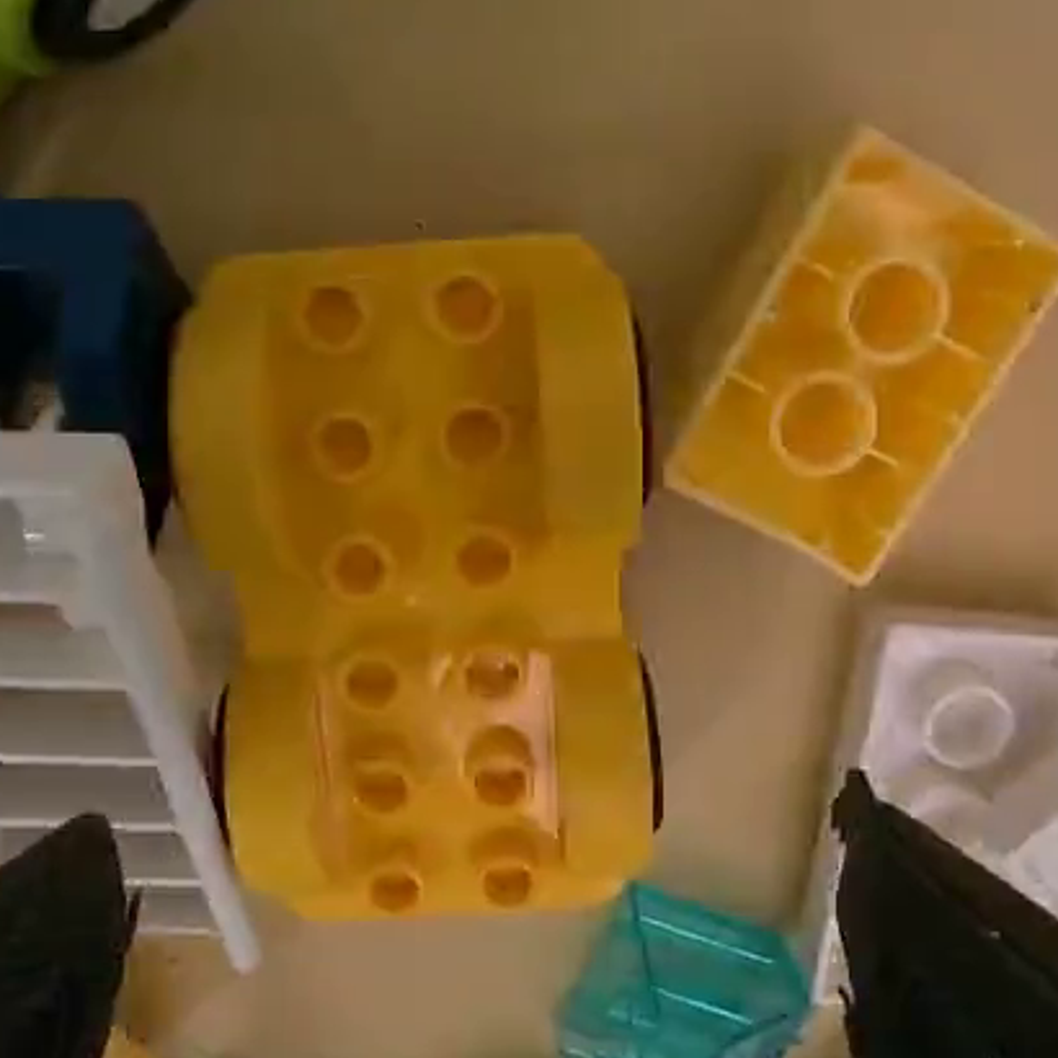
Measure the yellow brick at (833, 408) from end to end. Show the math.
Actual span ≈ 4.7 cm
Edge pixels: (759, 527), (970, 190)
Span in pixels = √((970 − 759)² + (527 − 190)²) = 398 px
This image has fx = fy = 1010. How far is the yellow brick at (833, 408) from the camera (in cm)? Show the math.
Depth = focal length × actual span ÷ span in pixels = 1010 × 4.7 ÷ 398 = 11.9 cm
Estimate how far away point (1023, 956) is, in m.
0.065
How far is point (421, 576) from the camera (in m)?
0.131
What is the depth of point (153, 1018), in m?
0.178
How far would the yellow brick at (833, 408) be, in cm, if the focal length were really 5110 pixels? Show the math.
Depth = focal length × actual span ÷ span in pixels = 5110 × 4.7 ÷ 398 = 60.3 cm
